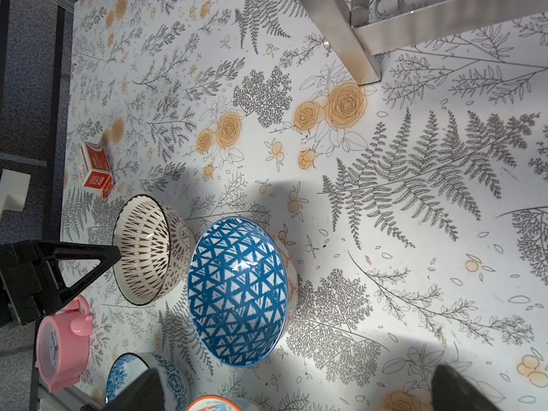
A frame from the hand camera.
[request] Check this for me: is the red-and-white box at 94,171 wider than 10 cm?
[reply] No
[request] Toward the red-and-white box at 94,171, how far does the white lattice bowl at 153,240 need to go in each camera direction: left/right, up/down, forward/back? (Unit: cm)
[reply] 14.0 cm left, 9.7 cm up, 9.1 cm forward
